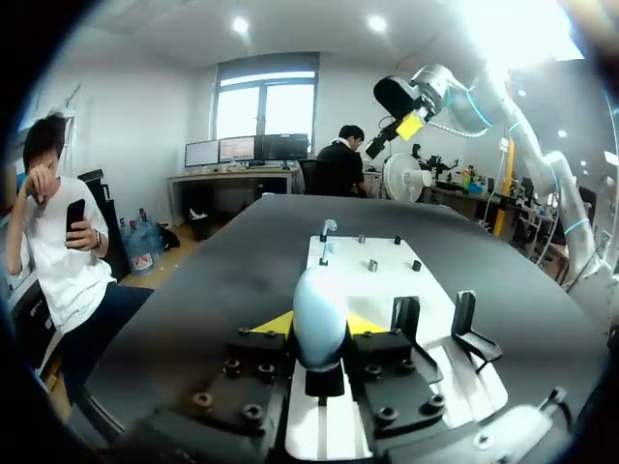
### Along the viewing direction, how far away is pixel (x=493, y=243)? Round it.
35 centimeters

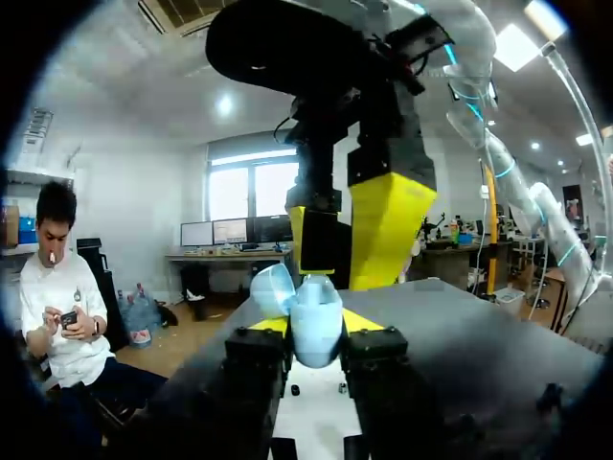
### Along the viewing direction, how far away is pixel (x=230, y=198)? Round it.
297 centimeters

